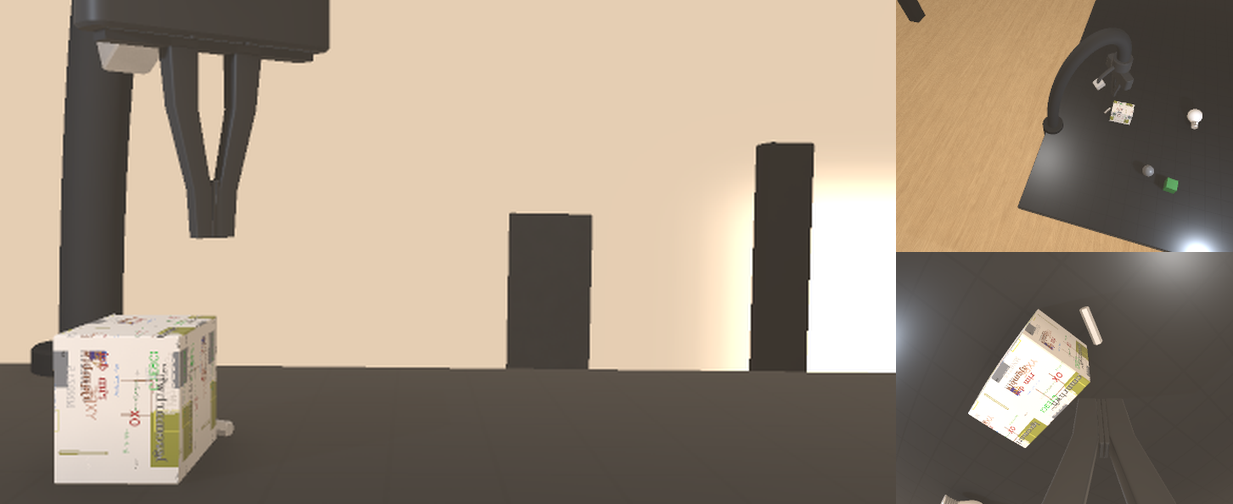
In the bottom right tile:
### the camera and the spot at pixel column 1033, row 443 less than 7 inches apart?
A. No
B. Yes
A. No

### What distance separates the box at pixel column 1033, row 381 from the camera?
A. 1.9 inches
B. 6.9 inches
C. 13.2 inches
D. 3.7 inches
B. 6.9 inches

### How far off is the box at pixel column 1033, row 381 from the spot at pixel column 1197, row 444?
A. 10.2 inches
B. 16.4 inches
A. 10.2 inches

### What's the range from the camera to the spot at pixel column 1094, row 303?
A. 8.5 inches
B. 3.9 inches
A. 8.5 inches

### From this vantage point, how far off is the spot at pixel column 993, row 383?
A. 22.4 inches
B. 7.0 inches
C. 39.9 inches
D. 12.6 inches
B. 7.0 inches

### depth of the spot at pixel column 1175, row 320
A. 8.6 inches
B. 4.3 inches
A. 8.6 inches

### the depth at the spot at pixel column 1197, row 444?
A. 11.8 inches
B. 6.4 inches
A. 11.8 inches

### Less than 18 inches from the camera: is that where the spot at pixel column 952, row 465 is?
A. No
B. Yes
B. Yes

